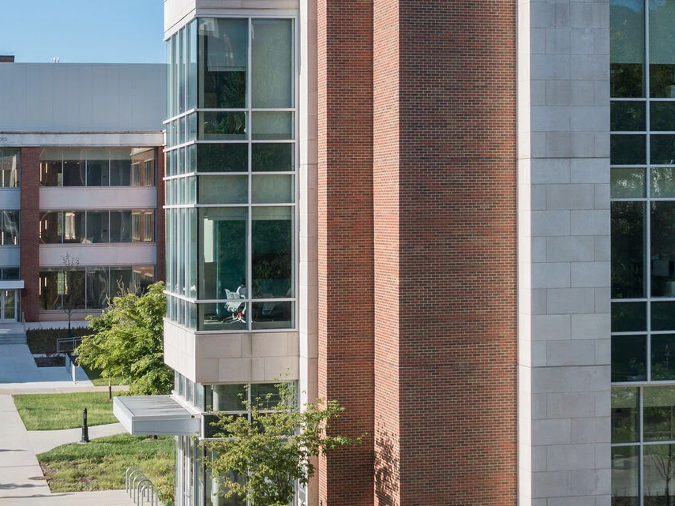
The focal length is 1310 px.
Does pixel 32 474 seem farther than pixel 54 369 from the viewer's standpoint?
No

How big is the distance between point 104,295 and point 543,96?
51.9m

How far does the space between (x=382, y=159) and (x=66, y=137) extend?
160 ft

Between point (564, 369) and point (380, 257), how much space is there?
3965mm

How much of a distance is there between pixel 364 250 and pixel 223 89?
4525mm

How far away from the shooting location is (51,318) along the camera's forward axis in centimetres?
7137

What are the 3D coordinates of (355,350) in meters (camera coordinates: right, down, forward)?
(0.34, 1.86, 25.29)

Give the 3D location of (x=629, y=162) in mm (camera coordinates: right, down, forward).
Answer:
(5351, -1684, 24139)

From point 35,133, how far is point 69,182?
3.29 m

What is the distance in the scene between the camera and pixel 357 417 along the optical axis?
2516 cm

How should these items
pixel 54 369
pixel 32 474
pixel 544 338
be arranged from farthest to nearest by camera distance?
pixel 54 369 → pixel 32 474 → pixel 544 338

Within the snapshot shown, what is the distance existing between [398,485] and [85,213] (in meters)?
50.3

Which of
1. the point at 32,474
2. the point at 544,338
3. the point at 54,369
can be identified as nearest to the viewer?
the point at 544,338

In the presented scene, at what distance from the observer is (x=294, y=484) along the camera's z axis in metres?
25.6

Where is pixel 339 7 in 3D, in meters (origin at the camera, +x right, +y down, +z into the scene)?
(0.04, -4.73, 24.91)

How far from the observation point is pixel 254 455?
2420 cm

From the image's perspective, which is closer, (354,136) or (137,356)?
(354,136)

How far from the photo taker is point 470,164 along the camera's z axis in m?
23.6

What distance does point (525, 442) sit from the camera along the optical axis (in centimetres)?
2358

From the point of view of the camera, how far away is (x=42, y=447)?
133ft

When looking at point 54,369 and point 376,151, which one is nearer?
point 376,151

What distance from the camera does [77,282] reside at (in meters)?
71.7

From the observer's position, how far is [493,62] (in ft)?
77.6
